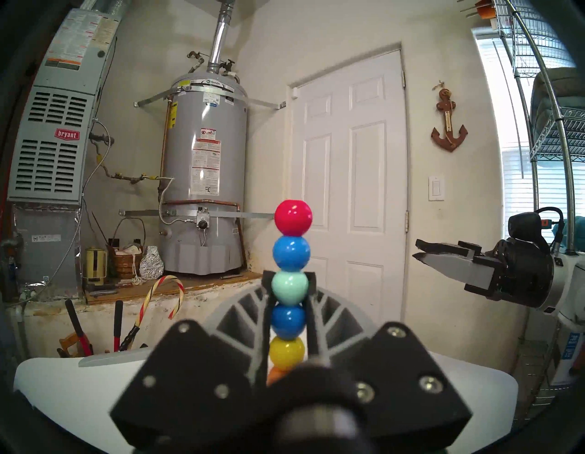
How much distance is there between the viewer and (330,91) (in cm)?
141.5

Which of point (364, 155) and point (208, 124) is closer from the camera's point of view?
point (364, 155)

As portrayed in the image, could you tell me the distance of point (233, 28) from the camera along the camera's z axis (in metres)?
2.205

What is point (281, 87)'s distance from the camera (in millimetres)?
1669

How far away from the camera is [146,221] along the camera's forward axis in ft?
5.037

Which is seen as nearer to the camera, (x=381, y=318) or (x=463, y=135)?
(x=463, y=135)

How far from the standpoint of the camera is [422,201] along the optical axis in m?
1.039

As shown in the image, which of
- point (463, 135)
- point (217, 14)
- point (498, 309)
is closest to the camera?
point (498, 309)

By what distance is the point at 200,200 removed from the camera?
1.399m

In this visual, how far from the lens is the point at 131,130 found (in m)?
1.556

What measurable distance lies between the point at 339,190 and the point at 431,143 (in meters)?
0.552

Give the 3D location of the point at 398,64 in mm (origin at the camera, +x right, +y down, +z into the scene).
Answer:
(603, -920, 1116)

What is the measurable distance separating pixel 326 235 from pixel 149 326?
1.127 m

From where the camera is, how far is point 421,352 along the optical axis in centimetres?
6.9

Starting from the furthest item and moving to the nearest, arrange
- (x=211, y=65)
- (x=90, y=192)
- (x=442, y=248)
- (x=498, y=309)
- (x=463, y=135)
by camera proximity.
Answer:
(x=211, y=65) → (x=90, y=192) → (x=463, y=135) → (x=498, y=309) → (x=442, y=248)

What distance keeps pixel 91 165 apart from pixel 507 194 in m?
2.421

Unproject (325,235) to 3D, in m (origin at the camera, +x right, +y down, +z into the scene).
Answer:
(0.212, 0.055, 1.418)

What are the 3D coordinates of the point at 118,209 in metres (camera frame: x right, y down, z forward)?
(-1.302, -0.123, 1.510)

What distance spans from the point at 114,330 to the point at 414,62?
189.3cm

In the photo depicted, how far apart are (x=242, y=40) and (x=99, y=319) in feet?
8.865

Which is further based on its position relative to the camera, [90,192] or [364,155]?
[90,192]

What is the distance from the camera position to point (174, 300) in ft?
3.774

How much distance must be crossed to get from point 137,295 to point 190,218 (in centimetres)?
54.5
